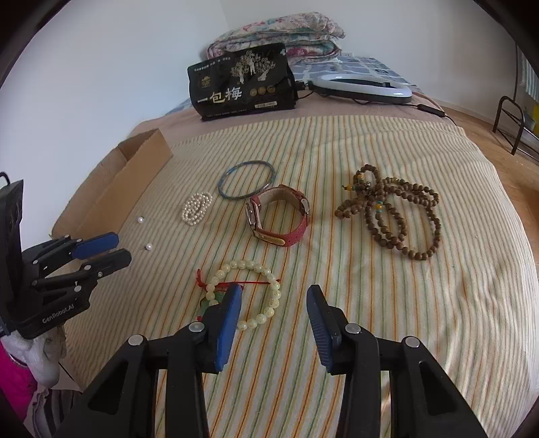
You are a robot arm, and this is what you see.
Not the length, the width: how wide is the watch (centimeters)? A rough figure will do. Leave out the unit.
5
